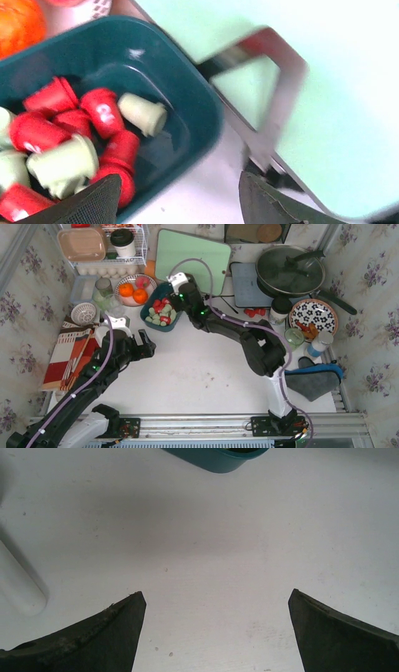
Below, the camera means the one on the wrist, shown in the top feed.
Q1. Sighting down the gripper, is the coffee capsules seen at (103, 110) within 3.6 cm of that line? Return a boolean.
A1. false

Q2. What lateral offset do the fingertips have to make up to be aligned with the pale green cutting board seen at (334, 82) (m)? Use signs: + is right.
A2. 0.130

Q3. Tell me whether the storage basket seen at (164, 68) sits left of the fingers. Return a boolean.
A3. true

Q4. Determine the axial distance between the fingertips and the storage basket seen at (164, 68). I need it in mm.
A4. 164

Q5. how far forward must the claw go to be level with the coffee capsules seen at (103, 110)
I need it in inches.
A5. 4.4

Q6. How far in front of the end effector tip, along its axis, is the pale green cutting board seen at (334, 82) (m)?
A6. 0.101

